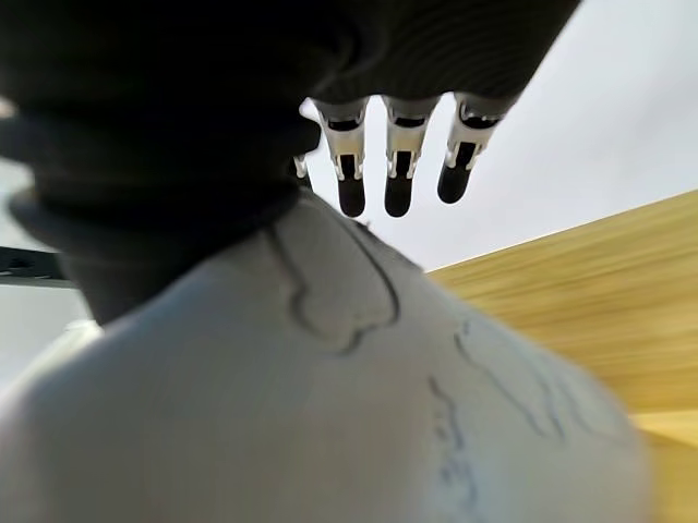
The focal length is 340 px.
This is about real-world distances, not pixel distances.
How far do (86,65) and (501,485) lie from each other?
0.10m

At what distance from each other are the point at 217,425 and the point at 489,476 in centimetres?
6.3

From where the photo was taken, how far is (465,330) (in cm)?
9.5

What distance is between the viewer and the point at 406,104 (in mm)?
106

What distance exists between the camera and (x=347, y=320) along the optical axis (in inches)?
2.86

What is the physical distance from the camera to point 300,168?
0.256 feet

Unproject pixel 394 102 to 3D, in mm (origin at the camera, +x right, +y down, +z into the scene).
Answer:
(19, -56, 107)

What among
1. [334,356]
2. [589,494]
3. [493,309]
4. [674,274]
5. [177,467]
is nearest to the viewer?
[177,467]

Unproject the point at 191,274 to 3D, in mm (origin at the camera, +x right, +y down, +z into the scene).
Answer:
(-26, -1, 61)

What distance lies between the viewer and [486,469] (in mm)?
77

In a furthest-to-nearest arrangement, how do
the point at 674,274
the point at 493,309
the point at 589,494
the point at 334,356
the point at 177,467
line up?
the point at 493,309
the point at 674,274
the point at 589,494
the point at 334,356
the point at 177,467

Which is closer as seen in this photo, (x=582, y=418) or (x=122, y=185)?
(x=122, y=185)

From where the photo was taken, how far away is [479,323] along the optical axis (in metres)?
0.10

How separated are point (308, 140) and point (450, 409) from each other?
0.218 feet

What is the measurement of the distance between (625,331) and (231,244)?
0.496 feet

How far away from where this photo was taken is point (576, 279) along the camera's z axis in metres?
0.14

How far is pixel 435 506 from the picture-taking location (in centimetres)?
6.6

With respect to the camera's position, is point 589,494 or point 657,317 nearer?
point 589,494

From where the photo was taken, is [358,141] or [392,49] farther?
[358,141]

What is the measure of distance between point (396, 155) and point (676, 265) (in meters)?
0.11

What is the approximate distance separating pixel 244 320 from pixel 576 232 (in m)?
0.15

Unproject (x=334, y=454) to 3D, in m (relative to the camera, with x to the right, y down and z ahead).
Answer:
(0.000, 0.031, 0.060)

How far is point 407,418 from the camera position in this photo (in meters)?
0.07
